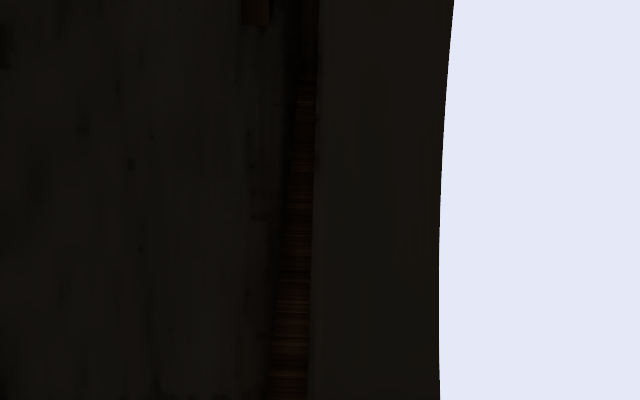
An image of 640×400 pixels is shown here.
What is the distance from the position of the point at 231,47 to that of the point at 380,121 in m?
0.68

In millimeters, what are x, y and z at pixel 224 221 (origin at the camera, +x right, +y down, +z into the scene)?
(-106, 24, 676)

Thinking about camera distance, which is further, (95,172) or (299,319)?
(299,319)

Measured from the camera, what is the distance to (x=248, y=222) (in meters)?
0.94

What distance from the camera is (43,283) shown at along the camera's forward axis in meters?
0.22

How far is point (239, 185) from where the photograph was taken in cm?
80.4

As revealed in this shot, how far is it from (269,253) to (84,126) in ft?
3.94

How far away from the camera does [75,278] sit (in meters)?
0.25

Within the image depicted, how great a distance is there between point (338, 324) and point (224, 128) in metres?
0.59

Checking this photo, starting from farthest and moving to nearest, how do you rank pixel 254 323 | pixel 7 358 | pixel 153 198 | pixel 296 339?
pixel 296 339 > pixel 254 323 > pixel 153 198 > pixel 7 358

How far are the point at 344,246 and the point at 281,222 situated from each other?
191.3cm

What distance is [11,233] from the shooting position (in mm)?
196

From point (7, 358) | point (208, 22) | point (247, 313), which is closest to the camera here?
point (7, 358)

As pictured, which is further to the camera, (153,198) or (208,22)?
(208,22)

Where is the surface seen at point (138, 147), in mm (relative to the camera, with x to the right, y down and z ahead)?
(-99, -29, 334)

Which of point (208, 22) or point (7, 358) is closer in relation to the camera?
point (7, 358)

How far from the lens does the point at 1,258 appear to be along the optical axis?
190 millimetres

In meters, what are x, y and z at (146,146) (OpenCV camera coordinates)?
(-0.100, -0.031, 0.350)

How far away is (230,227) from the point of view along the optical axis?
0.73m

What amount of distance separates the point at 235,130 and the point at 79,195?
1.638ft

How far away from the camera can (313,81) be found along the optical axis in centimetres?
355.5

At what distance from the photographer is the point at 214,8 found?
0.56 meters

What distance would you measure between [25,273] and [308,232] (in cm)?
197.1
